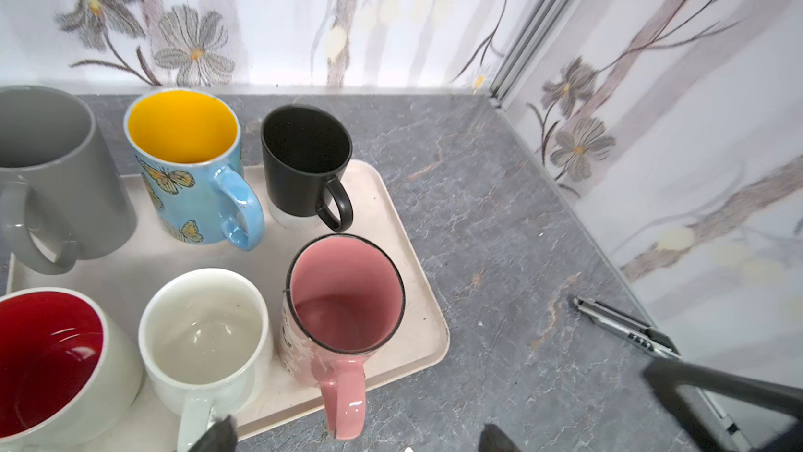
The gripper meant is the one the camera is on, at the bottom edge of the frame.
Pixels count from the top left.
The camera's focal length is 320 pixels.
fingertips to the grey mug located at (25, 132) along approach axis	0.201 m
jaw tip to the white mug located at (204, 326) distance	0.251 m
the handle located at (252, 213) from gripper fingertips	0.211 m
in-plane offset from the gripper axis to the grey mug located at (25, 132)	0.251 m to the left / 0.055 m up
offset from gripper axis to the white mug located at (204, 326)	0.140 m to the left / 0.103 m down
